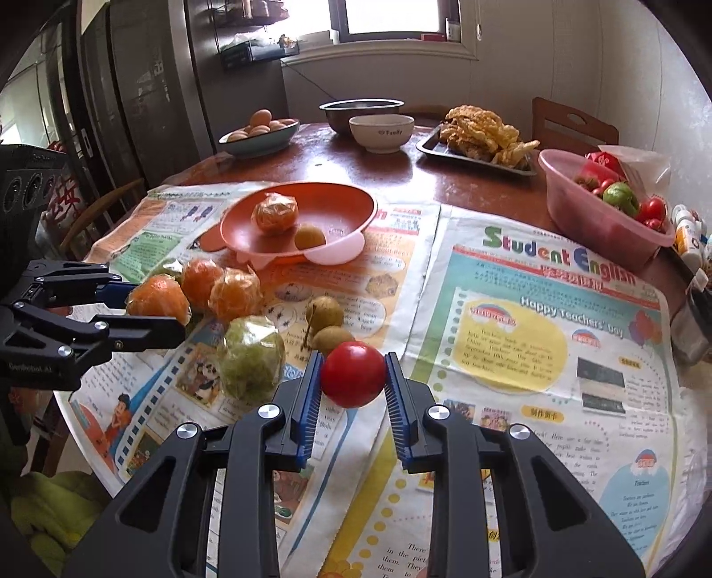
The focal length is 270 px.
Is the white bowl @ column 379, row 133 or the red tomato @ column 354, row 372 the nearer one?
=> the red tomato
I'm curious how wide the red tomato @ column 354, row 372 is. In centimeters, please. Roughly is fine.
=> about 3 cm
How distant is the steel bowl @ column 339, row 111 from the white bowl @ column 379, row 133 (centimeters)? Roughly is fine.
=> about 16 cm
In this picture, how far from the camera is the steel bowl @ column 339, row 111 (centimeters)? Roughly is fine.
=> about 46 cm
